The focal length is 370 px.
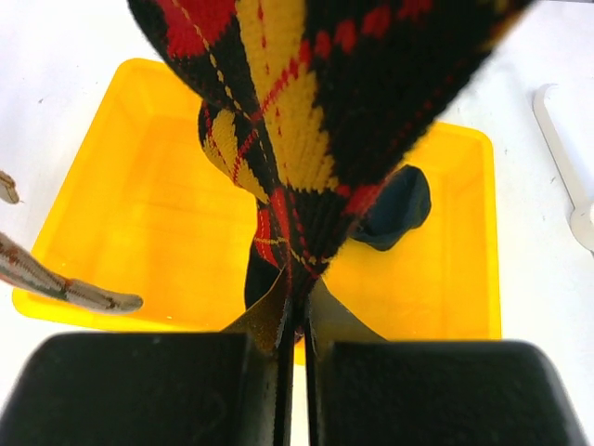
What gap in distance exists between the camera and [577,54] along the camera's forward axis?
1.662 feet

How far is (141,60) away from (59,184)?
0.147m

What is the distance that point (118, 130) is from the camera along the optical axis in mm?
344

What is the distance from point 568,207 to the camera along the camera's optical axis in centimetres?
41.3

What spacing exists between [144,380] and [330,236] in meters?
0.043

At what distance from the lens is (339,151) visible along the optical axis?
5.5 centimetres

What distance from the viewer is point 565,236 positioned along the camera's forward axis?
398 mm

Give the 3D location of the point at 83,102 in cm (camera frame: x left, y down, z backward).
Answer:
(24.1, -13.3, -39.5)

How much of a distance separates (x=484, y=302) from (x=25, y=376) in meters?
0.324

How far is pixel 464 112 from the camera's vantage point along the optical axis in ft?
1.462

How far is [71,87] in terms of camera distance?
40.0 cm

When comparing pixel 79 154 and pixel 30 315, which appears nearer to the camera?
pixel 30 315

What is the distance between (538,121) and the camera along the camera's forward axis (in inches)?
17.78

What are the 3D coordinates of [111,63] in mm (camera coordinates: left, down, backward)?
(221, -186, -417)

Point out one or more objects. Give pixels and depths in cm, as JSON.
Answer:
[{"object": "yellow bin", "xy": [112, 186], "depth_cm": 34.9}, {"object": "dark argyle sock", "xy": [306, 139], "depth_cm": 5.9}]

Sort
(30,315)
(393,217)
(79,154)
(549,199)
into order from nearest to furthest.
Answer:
(30,315)
(79,154)
(393,217)
(549,199)

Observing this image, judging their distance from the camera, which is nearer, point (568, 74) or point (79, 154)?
point (79, 154)

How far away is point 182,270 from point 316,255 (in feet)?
0.953
